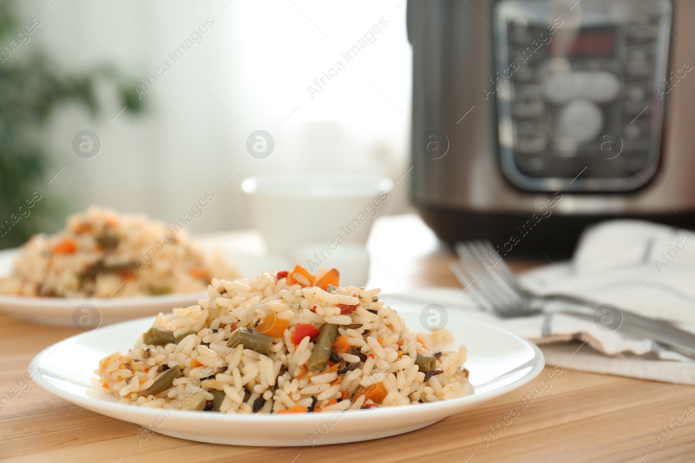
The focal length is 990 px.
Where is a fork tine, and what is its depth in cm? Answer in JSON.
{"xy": [485, 277], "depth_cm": 63.8}
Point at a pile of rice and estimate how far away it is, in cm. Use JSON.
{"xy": [284, 357], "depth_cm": 43.7}
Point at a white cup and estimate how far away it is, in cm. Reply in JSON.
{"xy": [315, 208], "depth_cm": 72.8}
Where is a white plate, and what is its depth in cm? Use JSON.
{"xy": [276, 430], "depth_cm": 38.4}
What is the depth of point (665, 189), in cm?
77.5
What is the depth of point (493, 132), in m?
0.79
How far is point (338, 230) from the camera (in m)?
0.74
